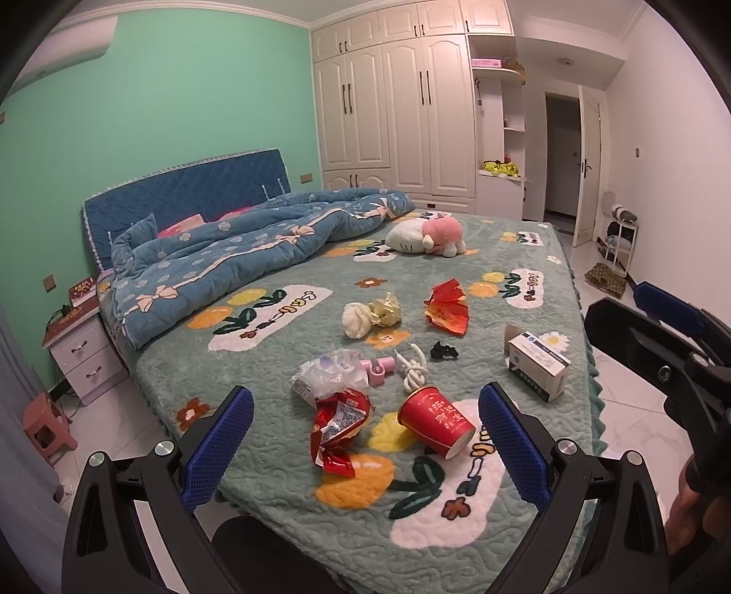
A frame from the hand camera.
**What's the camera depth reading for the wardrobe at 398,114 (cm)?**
Around 200.6 cm.

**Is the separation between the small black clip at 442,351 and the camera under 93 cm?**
Yes.

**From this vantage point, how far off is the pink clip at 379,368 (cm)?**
Around 44.3 cm.

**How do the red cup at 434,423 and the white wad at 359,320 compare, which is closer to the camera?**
The red cup.

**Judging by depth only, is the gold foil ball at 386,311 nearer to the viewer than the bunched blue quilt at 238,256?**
Yes.

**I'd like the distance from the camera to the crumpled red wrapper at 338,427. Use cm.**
Around 32.5 cm.

